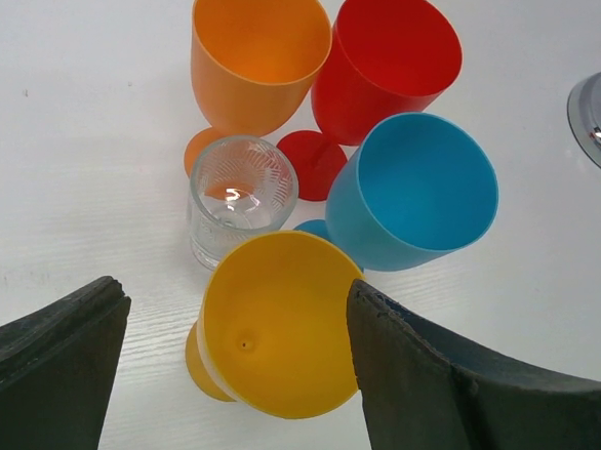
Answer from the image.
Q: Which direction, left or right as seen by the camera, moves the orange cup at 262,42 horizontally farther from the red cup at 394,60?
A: left
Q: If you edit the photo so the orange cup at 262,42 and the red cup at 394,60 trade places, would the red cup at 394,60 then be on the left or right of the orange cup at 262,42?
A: left
